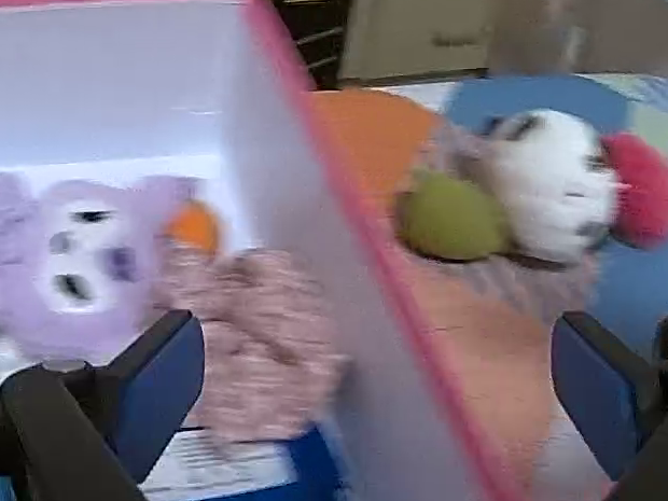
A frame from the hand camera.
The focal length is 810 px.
<question>The purple plush toy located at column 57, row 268 is the goal: which vertical direction on screen gets the pink box located at column 69, row 78 there?</question>
<answer>Down</answer>
<question>Along the horizontal axis of the image, is the white plush left or right of the pink box located at column 69, row 78?</question>
<answer>Right</answer>
<question>Looking at this image, is the white plush narrow enough for a gripper whose fingers open to 9.4 centimetres? True or false?</question>
<answer>True</answer>
<question>Find the white plush in the image. Is the purple plush toy to the right or left of it?</question>
<answer>Left</answer>
